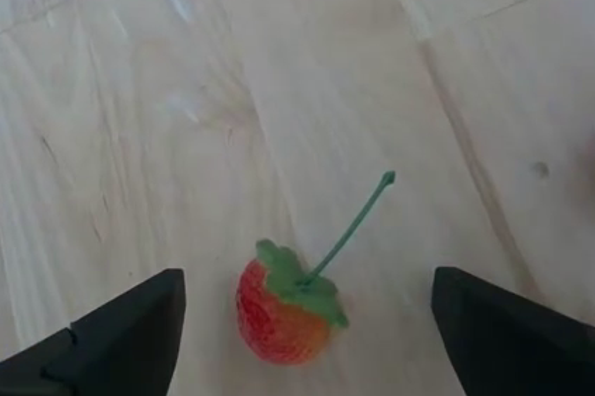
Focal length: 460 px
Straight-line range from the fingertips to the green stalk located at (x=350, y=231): 0.7 in.
